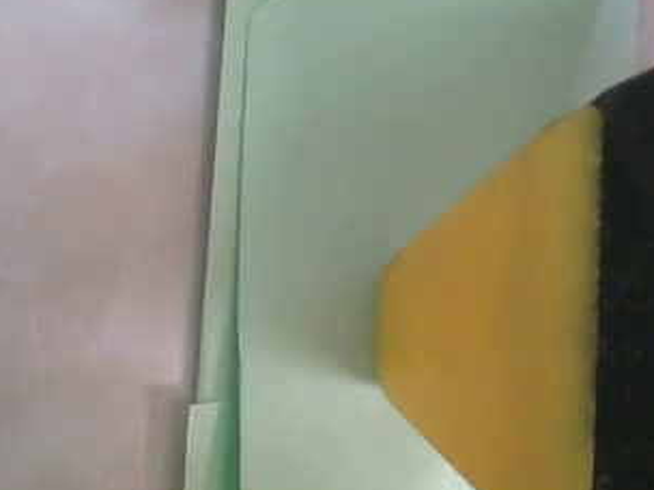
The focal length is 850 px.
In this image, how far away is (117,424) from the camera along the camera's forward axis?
8.3 cm

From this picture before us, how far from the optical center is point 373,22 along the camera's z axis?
110mm

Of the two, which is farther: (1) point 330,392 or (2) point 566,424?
(1) point 330,392

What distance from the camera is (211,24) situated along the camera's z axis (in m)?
0.093

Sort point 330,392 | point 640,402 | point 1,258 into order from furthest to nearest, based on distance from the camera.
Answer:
1. point 330,392
2. point 1,258
3. point 640,402

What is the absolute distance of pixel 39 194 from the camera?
0.261 ft

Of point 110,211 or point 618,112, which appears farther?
point 110,211

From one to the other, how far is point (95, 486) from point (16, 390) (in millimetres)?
12

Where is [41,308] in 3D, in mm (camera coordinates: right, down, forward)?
(-25, 6, 79)

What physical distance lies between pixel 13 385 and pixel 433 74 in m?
0.069

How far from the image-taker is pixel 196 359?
0.090m

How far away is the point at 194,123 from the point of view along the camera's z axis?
0.300ft

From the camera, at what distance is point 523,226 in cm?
6.2

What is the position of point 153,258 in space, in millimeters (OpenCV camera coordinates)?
(-17, 2, 87)

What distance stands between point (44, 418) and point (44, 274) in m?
0.013

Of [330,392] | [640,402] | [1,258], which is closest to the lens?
[640,402]

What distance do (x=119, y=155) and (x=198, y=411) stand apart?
0.088 ft

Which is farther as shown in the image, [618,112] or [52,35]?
[52,35]

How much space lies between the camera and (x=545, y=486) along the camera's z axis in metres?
0.056

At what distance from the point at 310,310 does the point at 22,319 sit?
3.4 centimetres

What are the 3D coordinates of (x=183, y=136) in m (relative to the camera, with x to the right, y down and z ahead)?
(-0.014, -0.011, 0.090)

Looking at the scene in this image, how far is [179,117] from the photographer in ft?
0.296
